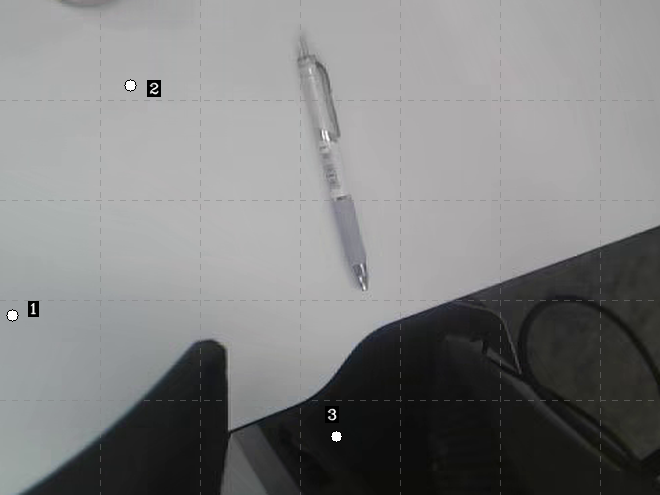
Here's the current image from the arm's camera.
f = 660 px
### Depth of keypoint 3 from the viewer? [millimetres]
~788 mm

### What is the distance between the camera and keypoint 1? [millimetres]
~331 mm

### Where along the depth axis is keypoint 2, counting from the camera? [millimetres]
~350 mm

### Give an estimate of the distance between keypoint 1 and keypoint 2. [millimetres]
~133 mm

